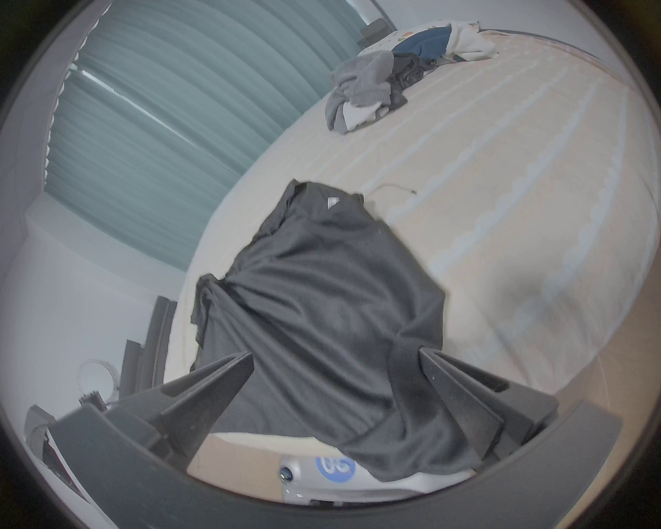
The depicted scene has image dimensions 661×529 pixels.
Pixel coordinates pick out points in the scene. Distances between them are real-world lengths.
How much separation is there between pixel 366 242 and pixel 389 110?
33.1 centimetres

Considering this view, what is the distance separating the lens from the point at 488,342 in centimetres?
9.2

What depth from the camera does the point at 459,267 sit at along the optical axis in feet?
0.41

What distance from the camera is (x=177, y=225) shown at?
1.59 m

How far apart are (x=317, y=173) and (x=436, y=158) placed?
0.775 feet

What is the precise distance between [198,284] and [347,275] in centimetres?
44.2

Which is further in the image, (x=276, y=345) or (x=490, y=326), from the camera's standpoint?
(x=276, y=345)

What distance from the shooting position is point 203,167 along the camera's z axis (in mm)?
1264

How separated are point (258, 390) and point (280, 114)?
166.8 centimetres

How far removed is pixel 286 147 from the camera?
674 millimetres

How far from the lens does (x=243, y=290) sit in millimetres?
314

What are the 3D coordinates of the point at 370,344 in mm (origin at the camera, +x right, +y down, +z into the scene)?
(33, 65, 137)

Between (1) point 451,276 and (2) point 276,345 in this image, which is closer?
(1) point 451,276

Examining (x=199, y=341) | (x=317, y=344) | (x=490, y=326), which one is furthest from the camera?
(x=199, y=341)

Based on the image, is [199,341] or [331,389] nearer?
[331,389]

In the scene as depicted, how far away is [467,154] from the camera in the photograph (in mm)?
152

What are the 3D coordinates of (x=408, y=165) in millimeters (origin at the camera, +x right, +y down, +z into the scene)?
(102, -128, 202)

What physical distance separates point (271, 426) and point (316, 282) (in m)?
0.18

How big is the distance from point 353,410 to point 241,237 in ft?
1.60

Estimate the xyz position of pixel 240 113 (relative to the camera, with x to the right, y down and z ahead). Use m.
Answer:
(-0.699, -1.176, 1.037)

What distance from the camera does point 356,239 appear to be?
182 millimetres

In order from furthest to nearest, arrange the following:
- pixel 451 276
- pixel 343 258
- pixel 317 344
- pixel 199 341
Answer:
pixel 199 341
pixel 343 258
pixel 317 344
pixel 451 276

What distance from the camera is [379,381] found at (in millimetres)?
123
